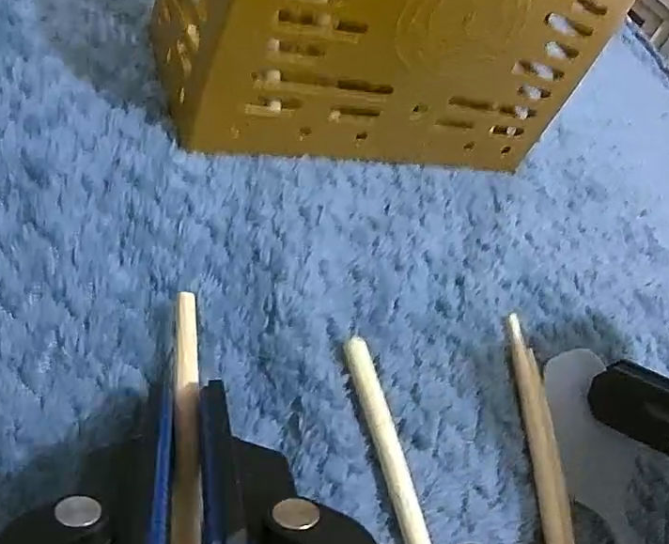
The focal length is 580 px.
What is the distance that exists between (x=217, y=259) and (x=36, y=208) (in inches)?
2.07

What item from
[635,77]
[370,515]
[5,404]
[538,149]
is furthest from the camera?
[635,77]

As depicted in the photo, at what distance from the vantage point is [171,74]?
18.2cm

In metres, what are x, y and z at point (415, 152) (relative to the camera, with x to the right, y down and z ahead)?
(0.032, -0.044, 0.215)

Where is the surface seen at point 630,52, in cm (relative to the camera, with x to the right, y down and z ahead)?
(29.8, -20.0, 47.8)

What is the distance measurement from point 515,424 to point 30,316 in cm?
14.5

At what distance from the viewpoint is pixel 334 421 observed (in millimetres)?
147

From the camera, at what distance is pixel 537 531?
0.16m

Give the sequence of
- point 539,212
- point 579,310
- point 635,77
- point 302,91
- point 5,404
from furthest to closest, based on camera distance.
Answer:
point 635,77
point 539,212
point 579,310
point 302,91
point 5,404

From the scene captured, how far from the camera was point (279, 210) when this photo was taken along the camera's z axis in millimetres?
177

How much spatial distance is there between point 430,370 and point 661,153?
304mm

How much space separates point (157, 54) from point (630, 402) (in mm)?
206

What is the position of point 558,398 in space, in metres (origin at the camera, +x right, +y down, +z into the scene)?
(0.080, 0.043, 0.188)

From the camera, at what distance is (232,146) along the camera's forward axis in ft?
0.59

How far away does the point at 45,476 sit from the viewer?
109 millimetres

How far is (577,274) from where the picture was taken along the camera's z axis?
23.2 cm

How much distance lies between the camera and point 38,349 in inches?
4.86

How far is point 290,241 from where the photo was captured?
173 millimetres

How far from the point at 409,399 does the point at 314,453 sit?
35 millimetres

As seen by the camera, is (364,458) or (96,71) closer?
(364,458)

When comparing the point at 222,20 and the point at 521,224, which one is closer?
the point at 222,20

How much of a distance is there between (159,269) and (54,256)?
0.03 meters

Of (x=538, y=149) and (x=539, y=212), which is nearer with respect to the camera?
(x=539, y=212)
